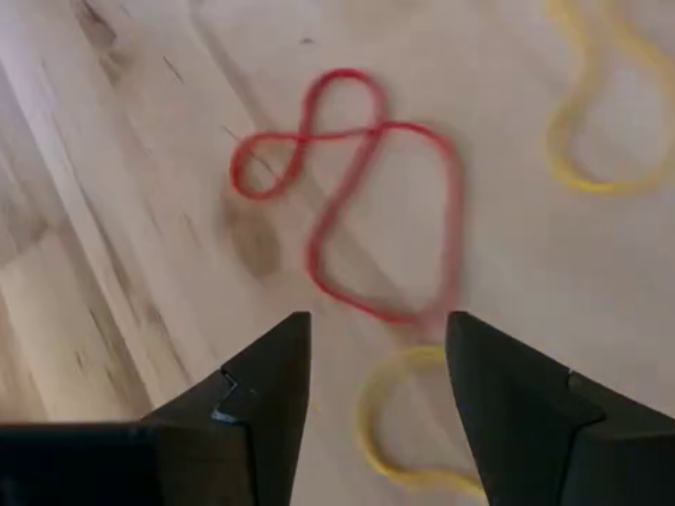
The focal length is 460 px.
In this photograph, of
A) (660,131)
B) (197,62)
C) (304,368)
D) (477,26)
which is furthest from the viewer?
(197,62)

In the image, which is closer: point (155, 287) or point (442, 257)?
point (442, 257)

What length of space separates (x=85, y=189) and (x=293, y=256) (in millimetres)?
99

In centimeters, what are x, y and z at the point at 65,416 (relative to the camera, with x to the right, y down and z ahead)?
(-10.4, 6.3, 17.4)

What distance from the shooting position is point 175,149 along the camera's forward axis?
0.594 feet

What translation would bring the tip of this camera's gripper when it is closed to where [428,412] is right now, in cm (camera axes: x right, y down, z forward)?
(1.5, 2.8, 2.7)

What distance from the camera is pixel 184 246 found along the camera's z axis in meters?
0.172

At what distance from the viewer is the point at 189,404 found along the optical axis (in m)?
0.064

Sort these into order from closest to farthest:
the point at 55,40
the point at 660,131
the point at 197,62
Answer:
1. the point at 660,131
2. the point at 197,62
3. the point at 55,40

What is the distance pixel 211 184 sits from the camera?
0.568ft

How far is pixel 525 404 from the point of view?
69 millimetres

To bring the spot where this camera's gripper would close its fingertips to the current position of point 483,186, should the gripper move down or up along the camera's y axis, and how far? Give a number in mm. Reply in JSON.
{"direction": "up", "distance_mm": 41}

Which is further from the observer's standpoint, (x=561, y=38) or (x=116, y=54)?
(x=116, y=54)

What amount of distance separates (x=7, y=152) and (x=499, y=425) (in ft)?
0.761

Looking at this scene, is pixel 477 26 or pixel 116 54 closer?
pixel 477 26

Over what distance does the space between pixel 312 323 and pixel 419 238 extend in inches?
1.78

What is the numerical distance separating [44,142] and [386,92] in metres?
0.152

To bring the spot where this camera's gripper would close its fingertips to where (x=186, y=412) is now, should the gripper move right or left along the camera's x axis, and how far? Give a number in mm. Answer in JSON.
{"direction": "left", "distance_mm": 33}

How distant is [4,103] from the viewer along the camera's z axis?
213 millimetres

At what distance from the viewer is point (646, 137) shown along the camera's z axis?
0.434 ft

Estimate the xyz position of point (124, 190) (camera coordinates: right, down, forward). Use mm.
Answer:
(-86, -25, 184)

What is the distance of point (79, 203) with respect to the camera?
0.190 meters

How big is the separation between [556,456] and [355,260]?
0.097 meters

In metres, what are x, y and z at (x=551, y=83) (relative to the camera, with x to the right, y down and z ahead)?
(0.068, -0.054, 0.143)

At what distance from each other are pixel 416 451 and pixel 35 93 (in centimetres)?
22.1

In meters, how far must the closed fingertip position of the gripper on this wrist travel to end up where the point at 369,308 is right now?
0.038

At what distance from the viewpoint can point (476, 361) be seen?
0.086 m
